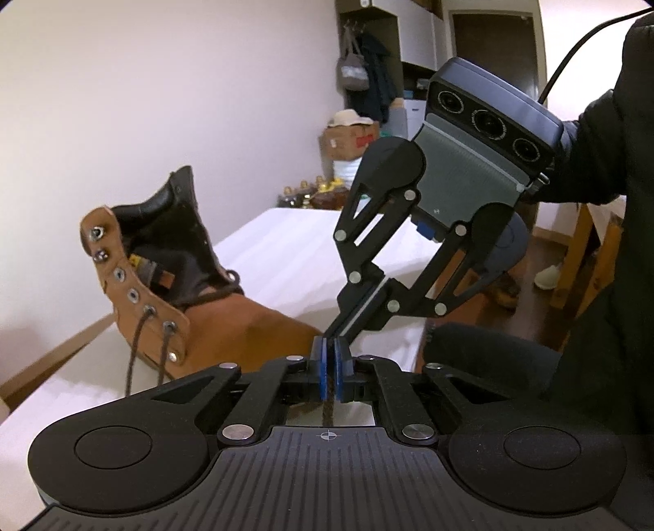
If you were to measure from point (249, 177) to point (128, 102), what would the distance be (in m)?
0.904

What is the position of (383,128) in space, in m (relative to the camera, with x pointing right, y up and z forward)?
(0.459, 1.183, 2.366)

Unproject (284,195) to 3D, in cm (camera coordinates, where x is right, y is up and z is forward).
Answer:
(-29.9, 49.8, 202.5)

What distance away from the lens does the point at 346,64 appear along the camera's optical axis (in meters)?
1.976

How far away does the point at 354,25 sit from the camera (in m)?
1.923

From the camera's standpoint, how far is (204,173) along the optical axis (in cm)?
158.3

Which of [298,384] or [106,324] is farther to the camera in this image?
[106,324]

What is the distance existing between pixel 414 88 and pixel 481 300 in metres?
2.606

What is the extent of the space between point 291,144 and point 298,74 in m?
0.520

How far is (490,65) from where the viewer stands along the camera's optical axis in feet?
8.218

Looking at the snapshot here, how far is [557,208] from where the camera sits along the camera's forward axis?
163.3cm

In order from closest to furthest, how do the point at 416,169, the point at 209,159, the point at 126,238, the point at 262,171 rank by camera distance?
the point at 416,169, the point at 126,238, the point at 209,159, the point at 262,171

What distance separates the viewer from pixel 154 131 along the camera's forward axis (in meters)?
1.268

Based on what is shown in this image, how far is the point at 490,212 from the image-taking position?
6.49 inches

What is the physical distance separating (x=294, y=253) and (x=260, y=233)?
0.403 ft

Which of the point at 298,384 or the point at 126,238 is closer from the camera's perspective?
the point at 298,384

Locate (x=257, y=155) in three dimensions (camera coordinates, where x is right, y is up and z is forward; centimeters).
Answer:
(-44.8, 72.1, 180.5)

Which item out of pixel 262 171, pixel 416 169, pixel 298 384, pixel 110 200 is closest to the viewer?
pixel 298 384

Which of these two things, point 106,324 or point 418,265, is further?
point 106,324

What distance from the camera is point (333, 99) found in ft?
6.964

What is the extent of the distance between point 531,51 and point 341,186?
9.080 feet

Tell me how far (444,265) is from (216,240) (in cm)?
178.5

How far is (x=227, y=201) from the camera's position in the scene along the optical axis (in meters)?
1.759
